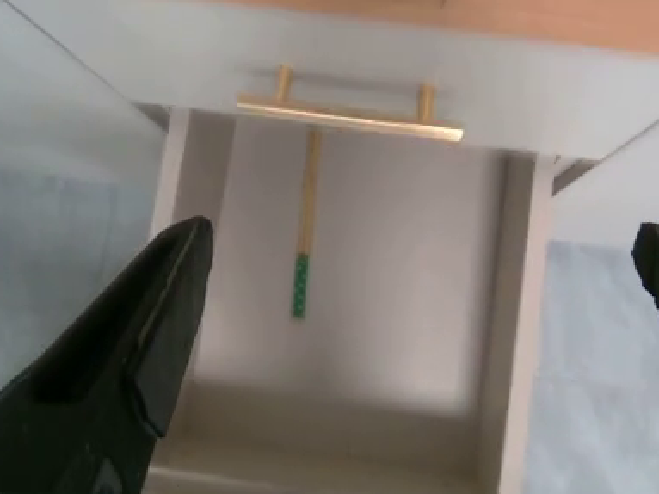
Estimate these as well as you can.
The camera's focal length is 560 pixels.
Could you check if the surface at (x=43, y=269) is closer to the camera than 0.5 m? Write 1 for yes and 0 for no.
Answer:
0
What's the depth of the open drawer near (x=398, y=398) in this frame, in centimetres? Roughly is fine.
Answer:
60 cm.
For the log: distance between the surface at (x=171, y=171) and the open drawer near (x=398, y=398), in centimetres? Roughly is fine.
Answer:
33 cm.
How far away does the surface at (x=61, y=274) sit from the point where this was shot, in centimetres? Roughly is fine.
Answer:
101 cm.
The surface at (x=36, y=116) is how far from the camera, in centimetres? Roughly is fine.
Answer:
51 cm.
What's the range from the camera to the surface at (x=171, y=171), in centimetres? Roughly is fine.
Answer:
49 cm.
